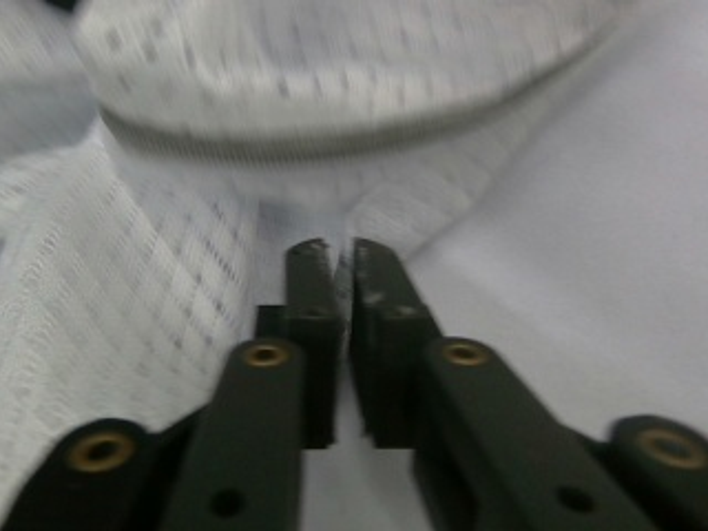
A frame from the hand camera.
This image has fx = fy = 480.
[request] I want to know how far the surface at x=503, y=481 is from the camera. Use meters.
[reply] It's roughly 0.052m from the lens.
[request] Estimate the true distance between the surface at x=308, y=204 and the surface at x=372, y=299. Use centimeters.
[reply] Straight line: 5.4cm.
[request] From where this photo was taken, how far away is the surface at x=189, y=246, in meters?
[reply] 0.127m.
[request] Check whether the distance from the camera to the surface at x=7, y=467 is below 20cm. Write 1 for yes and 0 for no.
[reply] 1
